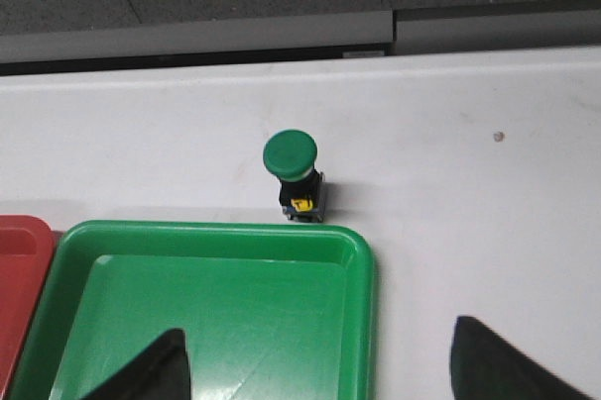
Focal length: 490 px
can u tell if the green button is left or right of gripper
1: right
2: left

2

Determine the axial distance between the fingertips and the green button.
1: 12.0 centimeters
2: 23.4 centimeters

2

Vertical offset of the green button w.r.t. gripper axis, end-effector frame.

up by 0.3 centimeters

